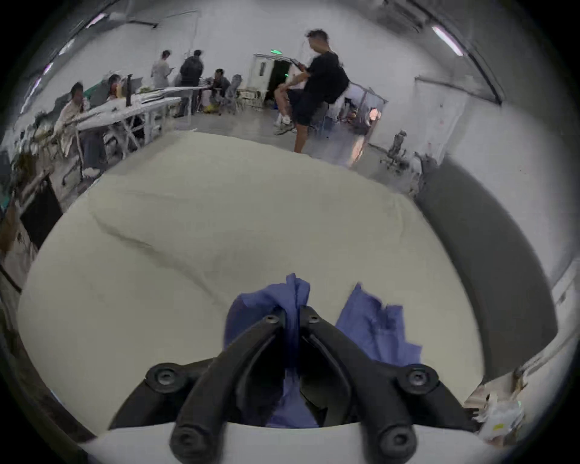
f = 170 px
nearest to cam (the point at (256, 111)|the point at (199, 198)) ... The point at (199, 198).
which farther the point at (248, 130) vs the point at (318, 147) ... The point at (318, 147).
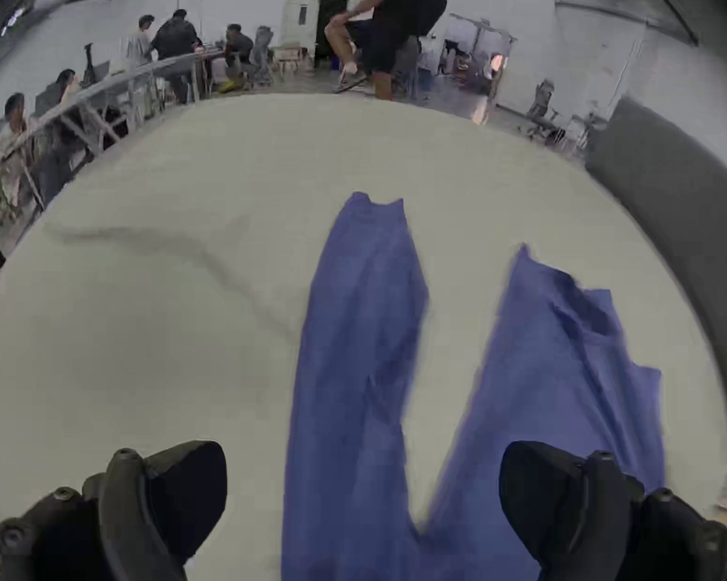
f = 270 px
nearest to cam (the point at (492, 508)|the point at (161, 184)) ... The point at (492, 508).
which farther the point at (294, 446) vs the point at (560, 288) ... The point at (560, 288).
